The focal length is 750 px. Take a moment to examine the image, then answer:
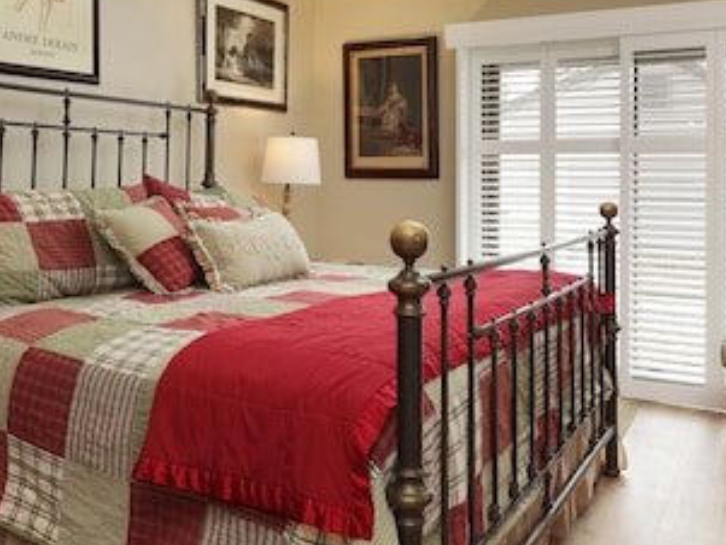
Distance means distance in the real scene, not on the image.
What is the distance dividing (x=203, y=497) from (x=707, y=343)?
3091mm

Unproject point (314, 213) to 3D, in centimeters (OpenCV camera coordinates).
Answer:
(-31, -40, 495)

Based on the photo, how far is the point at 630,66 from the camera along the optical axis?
154 inches

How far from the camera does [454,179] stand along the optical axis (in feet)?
14.9

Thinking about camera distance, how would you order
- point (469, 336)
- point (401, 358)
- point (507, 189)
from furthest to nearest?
1. point (507, 189)
2. point (469, 336)
3. point (401, 358)

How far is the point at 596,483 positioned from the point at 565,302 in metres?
0.91

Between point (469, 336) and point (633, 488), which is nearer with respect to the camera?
point (469, 336)

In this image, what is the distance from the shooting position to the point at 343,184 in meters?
4.89

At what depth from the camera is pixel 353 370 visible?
5.10 ft

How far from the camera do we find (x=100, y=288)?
2.66 m

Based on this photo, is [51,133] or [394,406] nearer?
[394,406]

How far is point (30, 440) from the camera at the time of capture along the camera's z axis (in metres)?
1.94

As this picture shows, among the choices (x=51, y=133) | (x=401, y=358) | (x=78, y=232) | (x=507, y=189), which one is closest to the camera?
(x=401, y=358)

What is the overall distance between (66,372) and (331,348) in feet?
2.24

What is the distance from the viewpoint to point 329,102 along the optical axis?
4.85m

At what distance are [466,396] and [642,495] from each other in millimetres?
1450

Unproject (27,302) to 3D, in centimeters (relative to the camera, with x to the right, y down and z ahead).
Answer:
(-105, 9, 242)

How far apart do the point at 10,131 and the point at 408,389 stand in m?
2.39

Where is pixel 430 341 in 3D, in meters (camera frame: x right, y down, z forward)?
(0.16, 0.15, 1.77)

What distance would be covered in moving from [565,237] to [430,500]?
298 centimetres

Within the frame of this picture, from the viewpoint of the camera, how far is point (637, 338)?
13.4 feet

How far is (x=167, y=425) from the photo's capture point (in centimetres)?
168

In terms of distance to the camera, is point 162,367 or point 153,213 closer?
point 162,367
